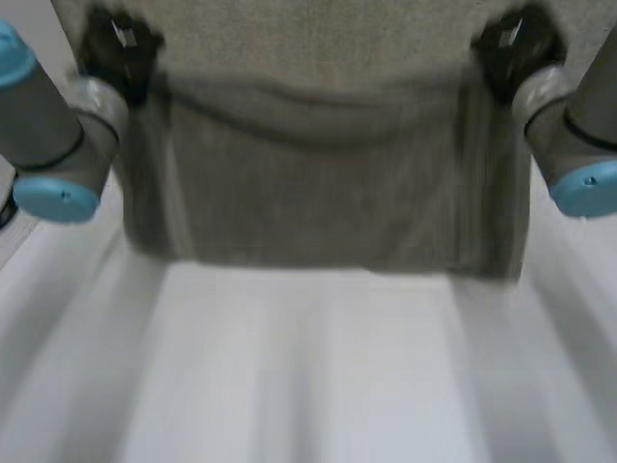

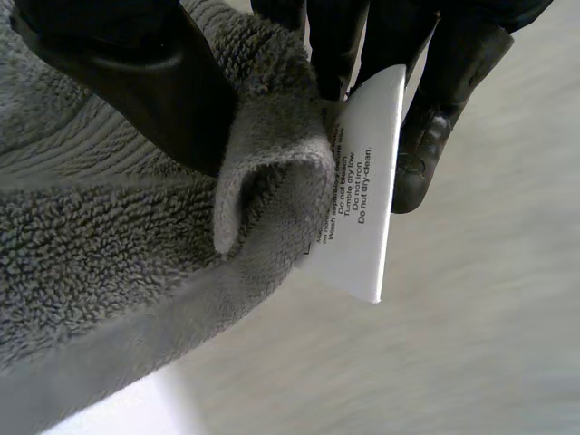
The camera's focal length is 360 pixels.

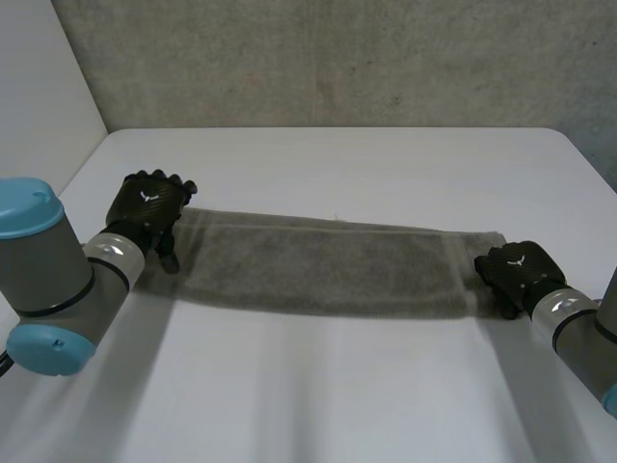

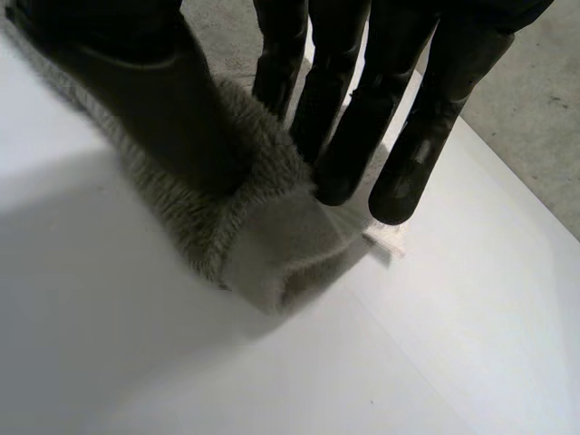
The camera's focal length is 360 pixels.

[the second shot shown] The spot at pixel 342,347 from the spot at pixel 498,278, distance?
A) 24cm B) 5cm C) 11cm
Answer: A
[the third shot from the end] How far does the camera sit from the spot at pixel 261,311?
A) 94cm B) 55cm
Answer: B
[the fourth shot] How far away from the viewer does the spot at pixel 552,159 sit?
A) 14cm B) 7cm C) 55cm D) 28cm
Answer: C
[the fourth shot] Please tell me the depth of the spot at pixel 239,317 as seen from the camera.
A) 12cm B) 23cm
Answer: A
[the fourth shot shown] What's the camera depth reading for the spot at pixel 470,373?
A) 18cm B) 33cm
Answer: A
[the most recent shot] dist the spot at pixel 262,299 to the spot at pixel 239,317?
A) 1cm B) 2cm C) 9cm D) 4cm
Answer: A
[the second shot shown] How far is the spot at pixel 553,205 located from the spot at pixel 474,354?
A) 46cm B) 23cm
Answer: B
